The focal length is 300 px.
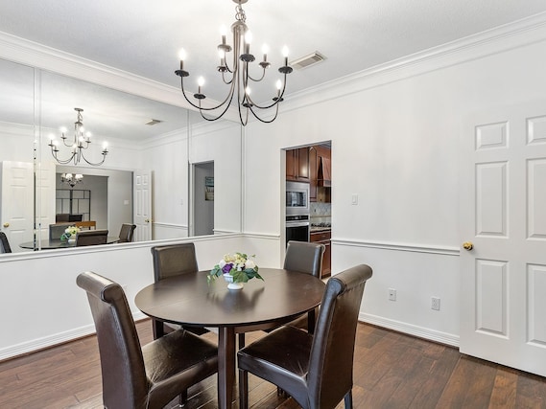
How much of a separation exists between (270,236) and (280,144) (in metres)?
1.26

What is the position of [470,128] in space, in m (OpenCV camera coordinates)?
(1.64, -0.63, 2.49)

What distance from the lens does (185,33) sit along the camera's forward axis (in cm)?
242

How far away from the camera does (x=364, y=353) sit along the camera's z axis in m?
2.56

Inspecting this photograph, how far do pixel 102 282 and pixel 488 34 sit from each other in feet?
10.5

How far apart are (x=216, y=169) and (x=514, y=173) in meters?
3.35

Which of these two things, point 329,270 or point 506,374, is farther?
point 329,270

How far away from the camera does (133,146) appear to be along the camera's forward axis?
11.2ft

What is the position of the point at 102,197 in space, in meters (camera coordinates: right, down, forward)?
(-1.80, -0.07, 3.21)

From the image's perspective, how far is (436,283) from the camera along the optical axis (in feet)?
9.05

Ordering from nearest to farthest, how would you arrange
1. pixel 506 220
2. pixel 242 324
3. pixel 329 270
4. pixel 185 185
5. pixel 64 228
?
pixel 242 324
pixel 506 220
pixel 64 228
pixel 185 185
pixel 329 270

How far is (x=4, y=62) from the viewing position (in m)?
2.51

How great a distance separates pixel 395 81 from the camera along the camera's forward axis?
2.98 meters

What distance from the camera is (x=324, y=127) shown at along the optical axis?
3554 mm

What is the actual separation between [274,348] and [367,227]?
1.88m

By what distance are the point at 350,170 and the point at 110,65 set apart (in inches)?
105

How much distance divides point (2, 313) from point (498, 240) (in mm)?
4023

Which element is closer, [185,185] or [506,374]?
[506,374]

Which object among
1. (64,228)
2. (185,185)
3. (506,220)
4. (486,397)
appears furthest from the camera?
(185,185)

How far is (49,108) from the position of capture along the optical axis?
9.05 ft

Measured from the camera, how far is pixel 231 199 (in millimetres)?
4438

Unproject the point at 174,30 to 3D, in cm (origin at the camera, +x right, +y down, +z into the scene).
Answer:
(-78, -137, 238)

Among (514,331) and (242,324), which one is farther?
(514,331)
